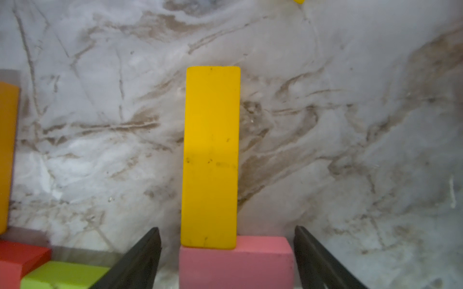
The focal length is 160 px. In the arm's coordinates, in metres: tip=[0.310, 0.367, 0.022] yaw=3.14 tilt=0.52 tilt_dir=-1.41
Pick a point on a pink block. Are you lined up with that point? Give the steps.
Pink block: pixel (254, 266)
Going straight down, the gripper lands at: (229, 236)
Gap right in the image ≈ 0.015 m
Gap up in the image ≈ -0.010 m
Image right, in the arm's axes = (cos(yaw), sin(yaw)) = (cos(3.14), sin(3.14)) = (-1.000, 0.002)
Image up, in the arm's axes = (-sin(yaw), cos(yaw)) = (-0.002, -1.000)
Move = gap right * image right + gap up * image up = 0.015 * (-1.000, 0.002) + (-0.010) * (-0.002, -1.000) = (-0.015, 0.010) m
Goal = tip + move = (0.310, 0.367) + (-0.015, 0.010) = (0.295, 0.377) m
Length of the move = sqrt((-0.015)^2 + 0.010^2) = 0.018 m
Lined up (within 0.02 m)? 0.018 < 0.02, so yes
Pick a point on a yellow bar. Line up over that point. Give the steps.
Yellow bar: pixel (209, 195)
Going straight down, the gripper lands at: (229, 236)
Gap right in the image ≈ -0.009 m
Gap up in the image ≈ 0.024 m
Image right, in the arm's axes = (cos(yaw), sin(yaw)) = (cos(3.14), sin(3.14)) = (-1.000, 0.002)
Image up, in the arm's axes = (-sin(yaw), cos(yaw)) = (-0.002, -1.000)
Move = gap right * image right + gap up * image up = -0.009 * (-1.000, 0.002) + 0.024 * (-0.002, -1.000) = (0.009, -0.024) m
Goal = tip + move = (0.310, 0.367) + (0.009, -0.024) = (0.319, 0.343) m
Length of the move = sqrt(0.009^2 + (-0.024)^2) = 0.026 m
Lined up before the move (within 0.02 m)? 0.026 >= 0.02, so no
